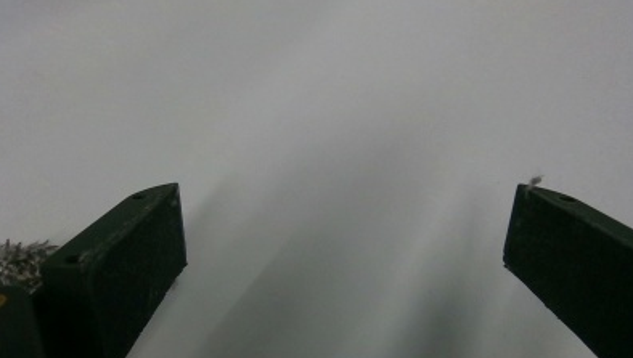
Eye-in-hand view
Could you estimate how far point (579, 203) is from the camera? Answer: Approximately 7.9 centimetres
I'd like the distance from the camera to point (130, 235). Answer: Approximately 6.9 centimetres
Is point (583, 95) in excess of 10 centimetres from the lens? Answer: Yep
